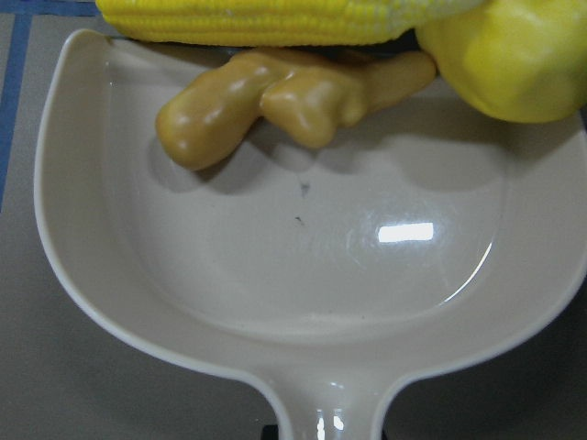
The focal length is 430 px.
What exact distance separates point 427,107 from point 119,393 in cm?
21.5

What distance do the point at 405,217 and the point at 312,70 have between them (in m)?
0.085

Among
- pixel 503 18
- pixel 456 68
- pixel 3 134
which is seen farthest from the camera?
pixel 3 134

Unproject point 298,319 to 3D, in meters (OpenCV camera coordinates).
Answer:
(0.002, 0.047, 0.206)

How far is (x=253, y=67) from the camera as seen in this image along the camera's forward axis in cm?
18.9

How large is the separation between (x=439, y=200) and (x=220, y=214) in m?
0.111

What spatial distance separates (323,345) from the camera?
0.196 m

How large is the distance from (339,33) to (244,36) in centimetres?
4.2

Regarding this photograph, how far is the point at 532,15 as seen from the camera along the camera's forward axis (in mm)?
155

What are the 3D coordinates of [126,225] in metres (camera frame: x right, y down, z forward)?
(-0.082, 0.001, 0.209)

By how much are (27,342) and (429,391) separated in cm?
20.6

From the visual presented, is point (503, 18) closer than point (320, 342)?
Yes

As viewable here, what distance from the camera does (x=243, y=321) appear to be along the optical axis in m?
0.206

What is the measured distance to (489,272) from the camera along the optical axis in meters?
0.207

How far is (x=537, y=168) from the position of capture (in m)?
0.201

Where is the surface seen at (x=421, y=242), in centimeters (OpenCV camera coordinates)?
(6.4, 1.0, 21.3)

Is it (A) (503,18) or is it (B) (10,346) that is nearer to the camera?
(A) (503,18)

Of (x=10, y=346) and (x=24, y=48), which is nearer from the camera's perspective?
(x=10, y=346)

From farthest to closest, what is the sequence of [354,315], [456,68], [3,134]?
1. [3,134]
2. [354,315]
3. [456,68]

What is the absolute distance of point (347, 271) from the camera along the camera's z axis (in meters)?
0.210

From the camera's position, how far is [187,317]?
20.0 centimetres

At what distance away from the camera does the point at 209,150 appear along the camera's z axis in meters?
0.196

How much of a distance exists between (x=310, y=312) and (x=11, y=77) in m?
0.210
